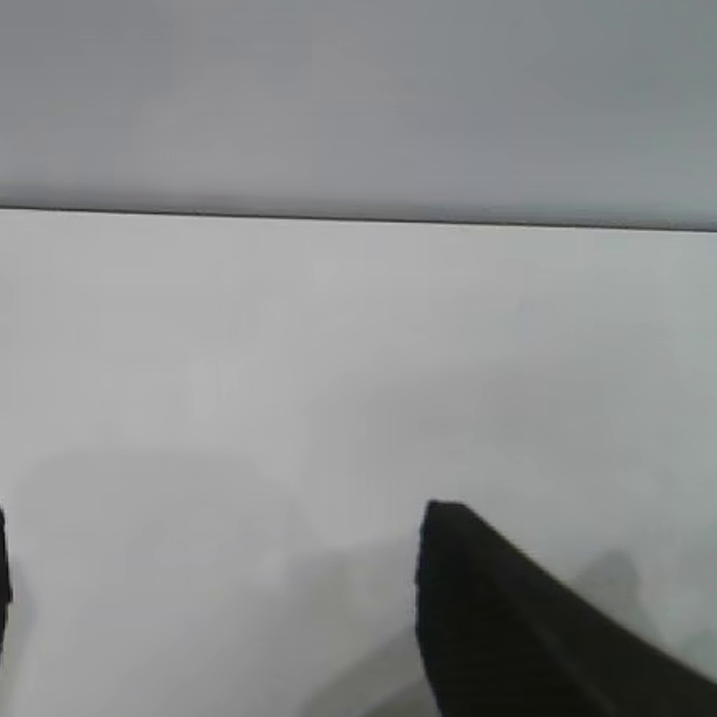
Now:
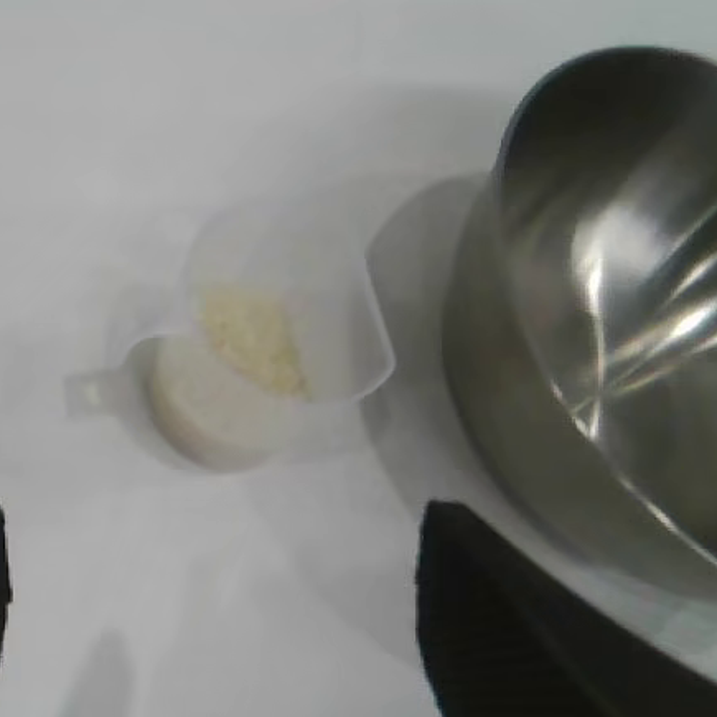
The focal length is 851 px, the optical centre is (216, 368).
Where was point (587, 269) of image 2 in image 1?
out of view
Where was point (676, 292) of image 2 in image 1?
out of view
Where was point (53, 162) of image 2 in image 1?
out of view
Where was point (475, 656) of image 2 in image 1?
on the gripper
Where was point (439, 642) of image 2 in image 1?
on the gripper
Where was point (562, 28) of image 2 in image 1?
[488, 362]
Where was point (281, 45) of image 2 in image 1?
[165, 467]
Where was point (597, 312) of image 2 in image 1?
out of view
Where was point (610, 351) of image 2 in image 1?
out of view
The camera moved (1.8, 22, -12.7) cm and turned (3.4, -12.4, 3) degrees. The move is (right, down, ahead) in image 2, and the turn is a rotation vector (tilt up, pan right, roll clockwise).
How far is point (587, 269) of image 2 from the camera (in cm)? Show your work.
In image 1: out of view, so can't triangulate
Depth by eye ≈ 39.0 cm
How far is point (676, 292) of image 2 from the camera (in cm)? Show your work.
In image 1: out of view, so can't triangulate
Depth by eye ≈ 38.5 cm
